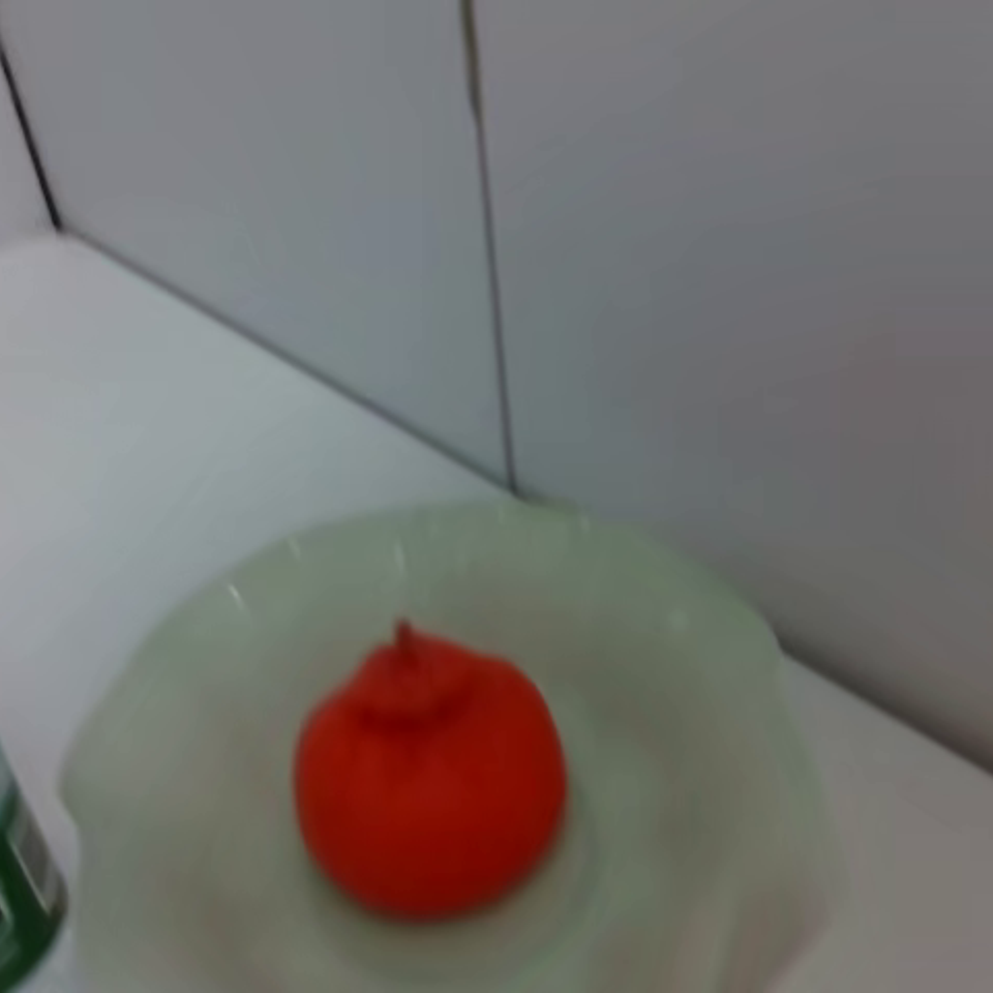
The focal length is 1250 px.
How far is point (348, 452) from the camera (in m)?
0.587
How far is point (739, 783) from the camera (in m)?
0.381
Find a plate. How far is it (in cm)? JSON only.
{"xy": [718, 683], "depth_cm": 40.4}
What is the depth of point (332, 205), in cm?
55.3
